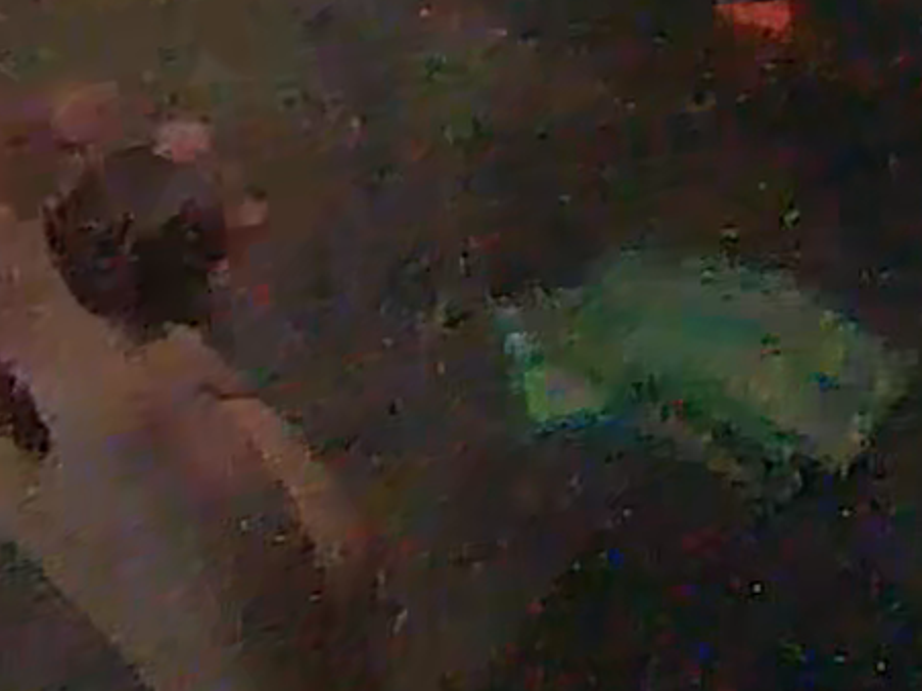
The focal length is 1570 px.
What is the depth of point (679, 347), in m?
0.426
